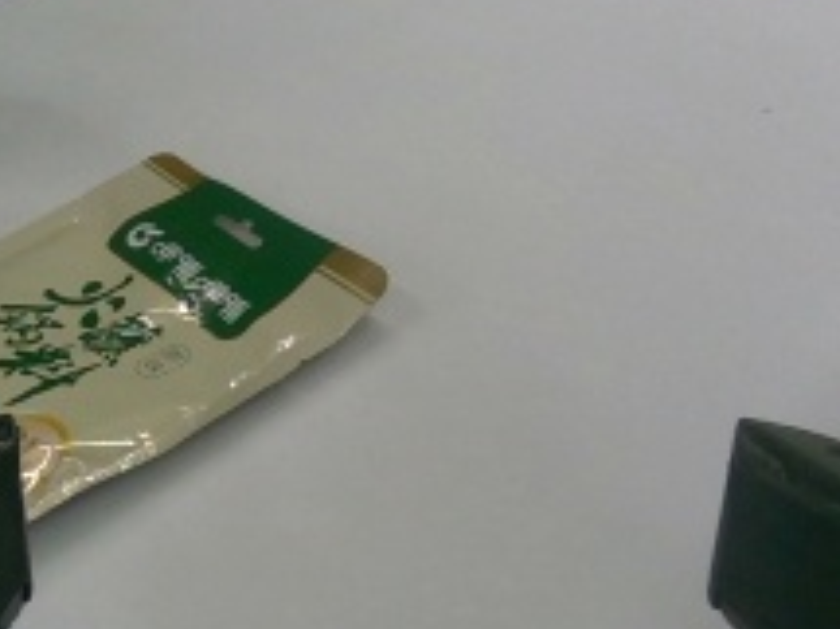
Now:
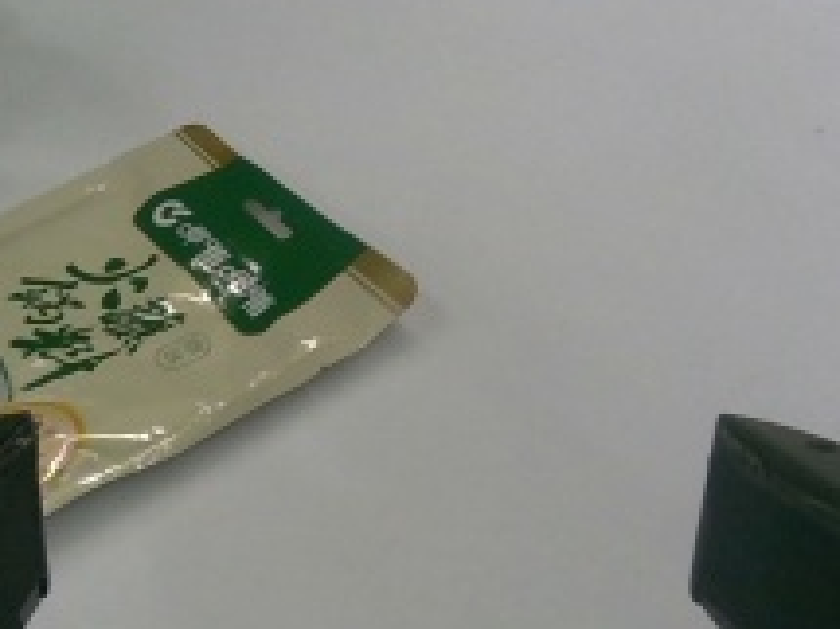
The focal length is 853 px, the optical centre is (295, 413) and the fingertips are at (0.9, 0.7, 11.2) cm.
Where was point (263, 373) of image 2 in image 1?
[243, 373]
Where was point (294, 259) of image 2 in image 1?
[267, 265]
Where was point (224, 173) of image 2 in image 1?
[193, 194]
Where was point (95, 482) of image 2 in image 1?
[80, 486]
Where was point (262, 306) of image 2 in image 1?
[237, 311]
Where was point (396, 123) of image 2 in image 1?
[357, 135]
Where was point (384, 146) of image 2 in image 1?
[347, 157]
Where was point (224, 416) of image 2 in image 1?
[207, 415]
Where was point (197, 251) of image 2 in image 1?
[171, 267]
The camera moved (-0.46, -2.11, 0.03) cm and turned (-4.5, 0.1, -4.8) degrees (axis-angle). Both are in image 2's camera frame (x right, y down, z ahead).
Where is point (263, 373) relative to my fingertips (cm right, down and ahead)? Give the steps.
In image 1: (243, 373)
Lens distortion: small
Corrected for the turn = (243, 373) rotated by (4.5, -0.1, 4.8) degrees = (248, 301)
Shift in y = 301 - 373 = -72 px
Pixels from centre = 301 - 413 = -112 px
Depth = (focal length · move down - pixels from centre · move ahead) / shift = (853 · (-2.11) - (-112) · 0.03) / (-72) = (-1799.83 - (-3.36)) / (-72) = -1796.47 / (-72) = 25.0 cm
Right of the camera = (x - centre x) · depth / focal length = (263 - 295) · 25.0 / 853 = -0.9 cm
Down from the camera = (y - centre y) · depth / focal length = (373 - 413) · 25.0 / 853 = -1.2 cm
Offset = (right, down, depth) - fingertips = (-0.9, -1.2, 25.0) - (0.9, 0.7, 11.2) = (-1.8, -1.9, 13.8) cm
Is that point where the fingertips would close? no
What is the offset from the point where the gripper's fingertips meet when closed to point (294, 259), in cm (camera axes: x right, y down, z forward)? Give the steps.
In image 1: (267, 265)
Lens distortion: small
Corrected for the turn = (267, 265) rotated by (4.5, -0.1, 4.8) degrees = (281, 193)
Shift in y = 193 - 259 = -66 px
Pixels from centre = 193 - 413 = -220 px
Depth = (focal length · move down - pixels from centre · move ahead) / shift = (853 · (-2.11) - (-220) · 0.03) / (-66) = (-1799.83 - (-6.6)) / (-66) = -1793.23 / (-66) = 27.2 cm
Right of the camera = (x - centre x) · depth / focal length = (294 - 295) · 27.2 / 853 = 0.0 cm
Down from the camera = (y - centre y) · depth / focal length = (259 - 413) · 27.2 / 853 = -4.9 cm
Offset = (right, down, depth) - fingertips = (0.0, -4.9, 27.2) - (0.9, 0.7, 11.2) = (-0.9, -5.6, 16.0) cm
Is that point where the fingertips would close? no
